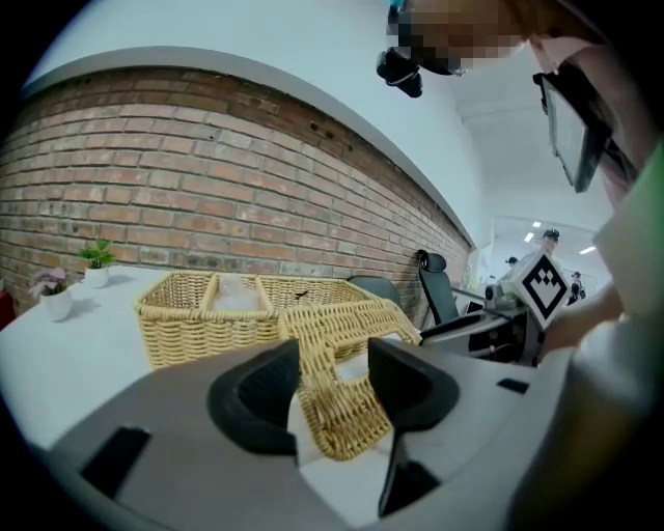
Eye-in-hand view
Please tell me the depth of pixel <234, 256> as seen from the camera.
18.3 inches.
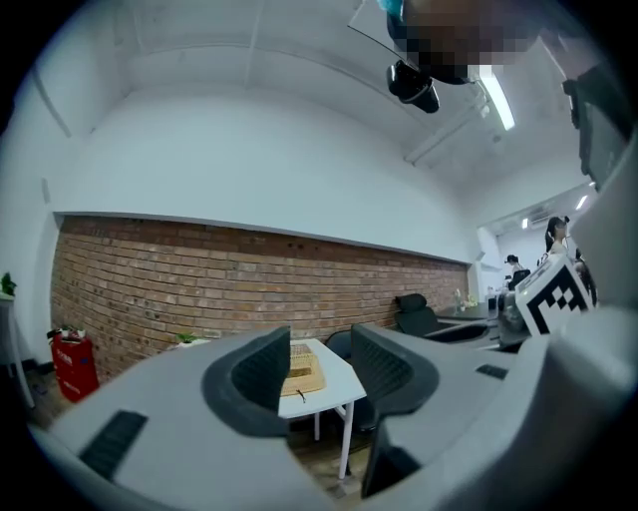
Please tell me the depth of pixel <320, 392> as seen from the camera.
14.2 inches.
